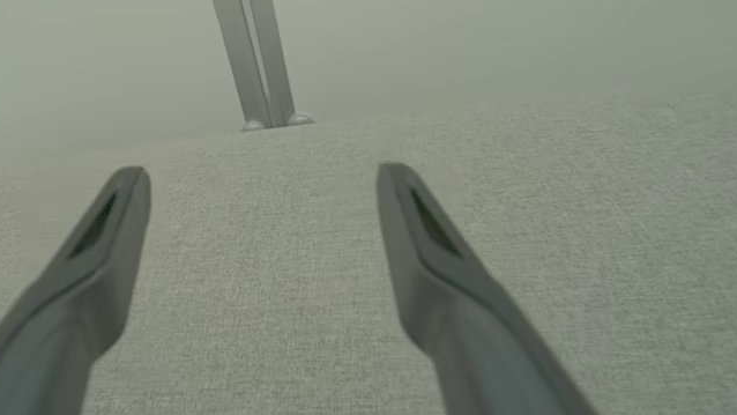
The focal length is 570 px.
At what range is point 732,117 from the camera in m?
0.424

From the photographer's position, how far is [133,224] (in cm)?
9.2

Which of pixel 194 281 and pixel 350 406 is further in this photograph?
pixel 194 281

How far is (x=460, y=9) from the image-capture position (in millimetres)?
732

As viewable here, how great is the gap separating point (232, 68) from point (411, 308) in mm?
737

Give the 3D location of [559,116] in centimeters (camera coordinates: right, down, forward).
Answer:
(13.7, -6.8, 45.0)

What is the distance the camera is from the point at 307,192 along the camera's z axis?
0.397 m

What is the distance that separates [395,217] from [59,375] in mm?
57

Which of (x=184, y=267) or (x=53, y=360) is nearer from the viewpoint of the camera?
(x=53, y=360)

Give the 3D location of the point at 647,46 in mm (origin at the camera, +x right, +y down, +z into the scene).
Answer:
(336, -199, 762)

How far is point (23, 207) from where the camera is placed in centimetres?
43.1

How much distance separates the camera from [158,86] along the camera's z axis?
2.576 ft

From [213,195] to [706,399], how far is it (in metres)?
0.292

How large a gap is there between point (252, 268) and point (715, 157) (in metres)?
0.283

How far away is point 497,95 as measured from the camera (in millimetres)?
795

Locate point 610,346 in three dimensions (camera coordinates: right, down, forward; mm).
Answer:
(100, 57, 277)

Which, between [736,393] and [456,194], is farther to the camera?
[456,194]

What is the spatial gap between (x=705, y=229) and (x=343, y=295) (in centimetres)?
18.6

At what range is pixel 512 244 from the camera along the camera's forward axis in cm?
33.3

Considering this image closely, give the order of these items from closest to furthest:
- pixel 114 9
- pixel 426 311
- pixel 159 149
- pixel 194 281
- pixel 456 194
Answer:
1. pixel 426 311
2. pixel 194 281
3. pixel 456 194
4. pixel 159 149
5. pixel 114 9

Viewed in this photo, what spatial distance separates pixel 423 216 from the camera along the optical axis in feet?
0.330

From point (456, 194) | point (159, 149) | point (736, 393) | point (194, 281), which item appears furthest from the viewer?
point (159, 149)

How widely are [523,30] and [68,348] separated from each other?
2.479ft
